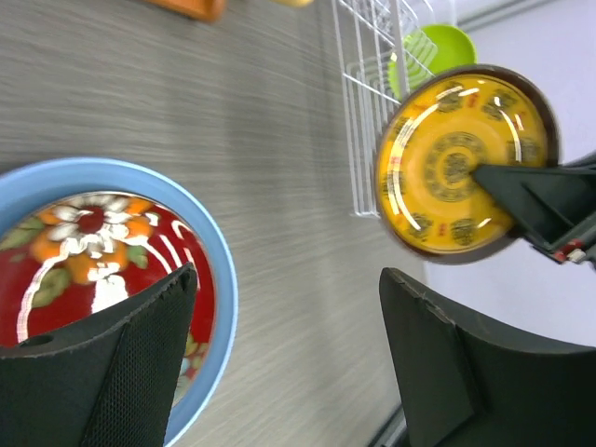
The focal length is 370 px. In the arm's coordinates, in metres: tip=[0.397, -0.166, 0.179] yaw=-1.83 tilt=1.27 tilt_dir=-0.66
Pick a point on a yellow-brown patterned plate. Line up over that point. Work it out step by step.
Yellow-brown patterned plate: at (477, 114)
Spot straight below the gripper: (111, 281)
Gap right in the picture ≈ 0.165 m
Gap up in the picture ≈ 0.124 m
Picture right, in the arm's axes = (cos(yaw), sin(yaw)) = (cos(-1.83), sin(-1.83)) = (-0.256, -0.967)
Picture up, in the arm's axes = (-sin(yaw), cos(yaw)) = (0.967, -0.256)
Move = gap right × picture right + gap up × picture up = 0.165 × (-0.256, -0.967) + 0.124 × (0.967, -0.256) = (0.078, -0.191) m
Target = tip + move = (0.397, -0.166) + (0.078, -0.191) = (0.475, -0.357) m
Length of the move = √(0.078² + (-0.191)²) = 0.206 m
Lined up before the move (within 0.02 m)? 0.206 ≥ 0.02, so no
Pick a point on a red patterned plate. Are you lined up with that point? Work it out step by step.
Red patterned plate: at (88, 251)
Spot straight below the gripper: (111, 281)
Gap right in the picture ≈ -0.017 m
Gap up in the picture ≈ 0.017 m
Picture right, in the arm's axes = (cos(yaw), sin(yaw)) = (cos(-1.83), sin(-1.83)) = (-0.256, -0.967)
Picture up, in the arm's axes = (-sin(yaw), cos(yaw)) = (0.967, -0.256)
Move = gap right × picture right + gap up × picture up = -0.017 × (-0.256, -0.967) + 0.017 × (0.967, -0.256) = (0.021, 0.012) m
Target = tip + move = (0.397, -0.166) + (0.021, 0.012) = (0.418, -0.154) m
Length of the move = √(0.021² + 0.012²) = 0.024 m
Lined up (within 0.02 m)? 0.024 ≥ 0.02, so no
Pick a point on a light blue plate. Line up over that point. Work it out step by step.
Light blue plate: at (35, 185)
Spot straight below the gripper: (111, 281)
Gap right in the picture ≈ -0.053 m
Gap up in the picture ≈ 0.050 m
Picture right, in the arm's axes = (cos(yaw), sin(yaw)) = (cos(-1.83), sin(-1.83)) = (-0.256, -0.967)
Picture up, in the arm's axes = (-sin(yaw), cos(yaw)) = (0.967, -0.256)
Move = gap right × picture right + gap up × picture up = -0.053 × (-0.256, -0.967) + 0.050 × (0.967, -0.256) = (0.062, 0.038) m
Target = tip + move = (0.397, -0.166) + (0.062, 0.038) = (0.459, -0.128) m
Length of the move = √(0.062² + 0.038²) = 0.073 m
Lined up before the move (within 0.02 m)? 0.073 ≥ 0.02, so no
